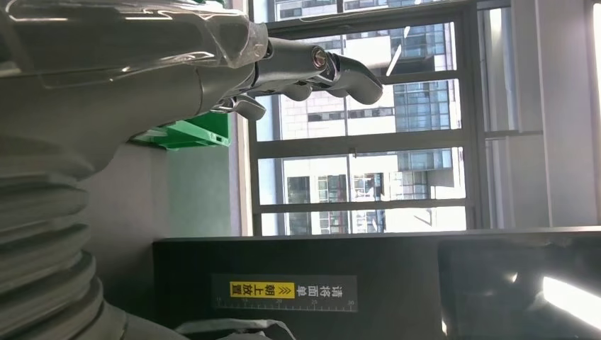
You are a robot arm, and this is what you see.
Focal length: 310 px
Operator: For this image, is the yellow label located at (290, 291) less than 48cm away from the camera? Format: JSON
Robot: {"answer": true}
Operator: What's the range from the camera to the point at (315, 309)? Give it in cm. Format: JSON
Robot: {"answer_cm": 37}
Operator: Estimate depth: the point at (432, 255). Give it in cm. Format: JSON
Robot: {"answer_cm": 34}
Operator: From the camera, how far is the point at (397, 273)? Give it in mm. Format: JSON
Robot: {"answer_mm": 349}
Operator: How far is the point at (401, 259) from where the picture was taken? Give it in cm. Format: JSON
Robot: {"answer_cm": 35}
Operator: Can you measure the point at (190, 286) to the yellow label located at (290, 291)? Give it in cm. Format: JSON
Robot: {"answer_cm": 14}
